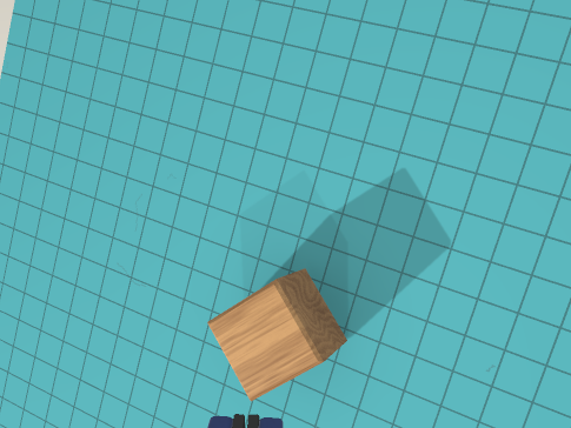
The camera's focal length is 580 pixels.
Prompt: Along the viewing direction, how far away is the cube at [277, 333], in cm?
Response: around 23.0 cm

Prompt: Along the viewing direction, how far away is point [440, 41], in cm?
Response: around 23.9 cm

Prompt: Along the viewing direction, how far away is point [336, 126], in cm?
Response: around 25.6 cm

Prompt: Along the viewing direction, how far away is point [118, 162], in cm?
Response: around 29.9 cm

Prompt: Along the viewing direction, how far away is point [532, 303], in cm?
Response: around 22.9 cm

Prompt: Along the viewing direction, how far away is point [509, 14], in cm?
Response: around 22.9 cm

